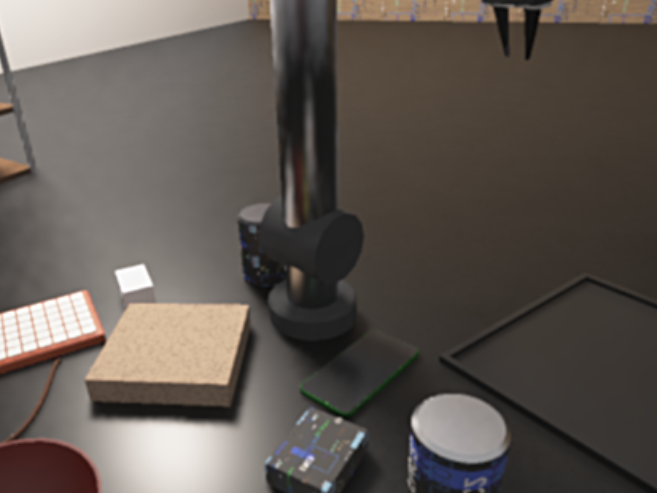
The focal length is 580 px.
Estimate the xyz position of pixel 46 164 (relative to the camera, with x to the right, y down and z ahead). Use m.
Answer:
(-0.713, -0.208, 1.406)

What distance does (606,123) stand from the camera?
1.552 m

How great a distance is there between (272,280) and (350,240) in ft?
0.588

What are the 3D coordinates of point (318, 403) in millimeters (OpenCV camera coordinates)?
(-11, 174, 638)

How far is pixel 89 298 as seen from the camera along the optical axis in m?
0.817

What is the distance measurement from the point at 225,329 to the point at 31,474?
27.3 cm

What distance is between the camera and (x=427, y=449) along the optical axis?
1.479ft

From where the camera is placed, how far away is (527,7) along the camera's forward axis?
0.927m

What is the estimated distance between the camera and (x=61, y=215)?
1119 millimetres

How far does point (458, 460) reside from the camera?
0.439 meters

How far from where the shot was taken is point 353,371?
0.680 m

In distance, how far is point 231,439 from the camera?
1.943 feet

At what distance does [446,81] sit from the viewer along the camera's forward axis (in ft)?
6.704

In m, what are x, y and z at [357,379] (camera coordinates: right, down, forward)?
(0.031, 0.153, 0.667)
